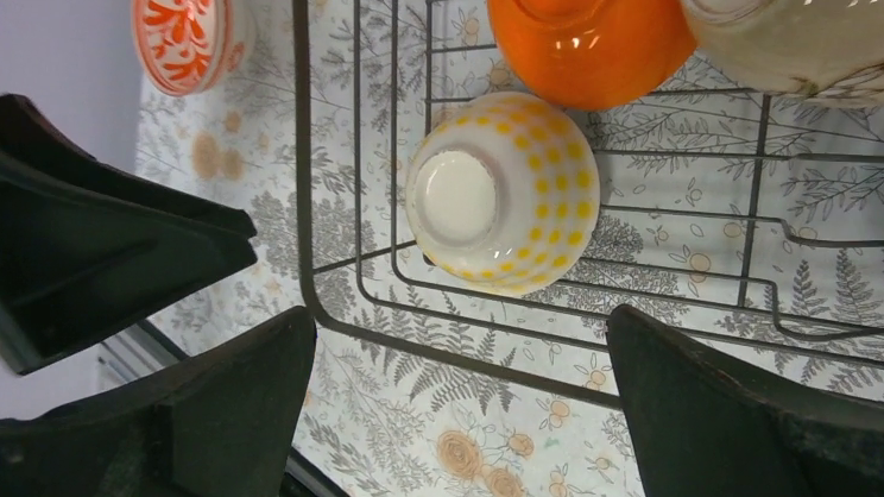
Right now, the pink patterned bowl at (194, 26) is 16 inches from the gripper tips.
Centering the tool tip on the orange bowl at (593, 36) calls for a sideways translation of 2 inches right.
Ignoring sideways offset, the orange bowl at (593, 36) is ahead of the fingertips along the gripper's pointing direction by 5 inches.
